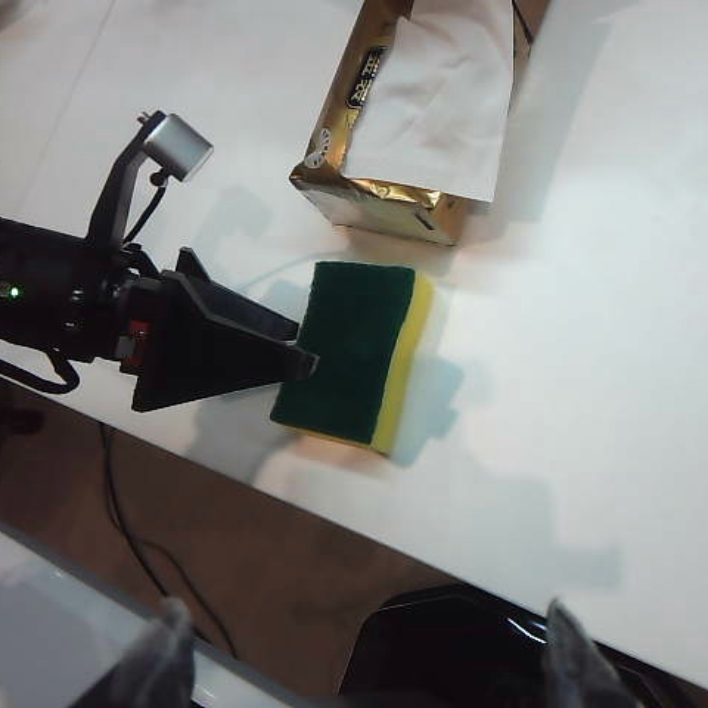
**What direction, left or right, puts the gripper in line with the sponge at [351, 354]? Answer in JSON.**
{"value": "left"}

**How far from the tips of my gripper is the crumpled tissue box at [410, 126] in cm? No need to be exact. Answer in JSON.**
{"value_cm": 32}

**Ignoring left-right and up-down, how far ahead of the fingers along the gripper's pointing direction is the sponge at [351, 354] in cm? No need to be exact. Answer in JSON.**
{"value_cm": 26}

